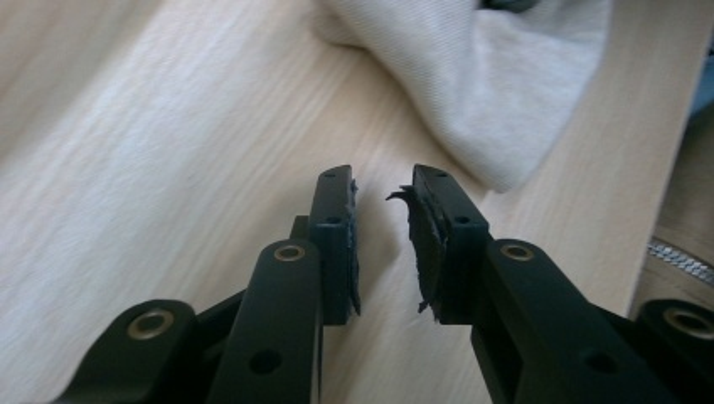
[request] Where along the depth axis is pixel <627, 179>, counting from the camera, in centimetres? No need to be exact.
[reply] It's roughly 14 cm from the lens.
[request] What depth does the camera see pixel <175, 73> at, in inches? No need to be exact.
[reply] Close to 4 in.
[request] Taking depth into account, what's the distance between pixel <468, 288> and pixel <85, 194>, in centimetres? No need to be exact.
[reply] Looks like 11 cm.
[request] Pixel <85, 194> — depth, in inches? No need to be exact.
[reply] It's roughly 4 in from the lens.
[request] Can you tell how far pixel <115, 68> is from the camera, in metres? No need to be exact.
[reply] I'd estimate 0.11 m.
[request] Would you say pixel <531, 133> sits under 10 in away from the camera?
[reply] yes
